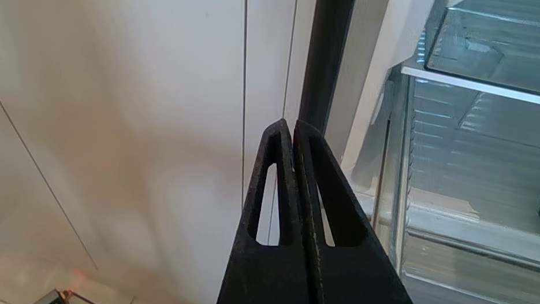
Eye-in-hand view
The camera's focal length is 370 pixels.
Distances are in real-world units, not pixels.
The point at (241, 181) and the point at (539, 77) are 437 millimetres apart.
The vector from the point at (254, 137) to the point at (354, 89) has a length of 176 millimetres.
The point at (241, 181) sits 643 millimetres from the camera.
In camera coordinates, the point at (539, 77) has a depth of 422 millimetres.
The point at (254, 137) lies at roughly 554 millimetres from the camera.
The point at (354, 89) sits 439 millimetres from the camera.
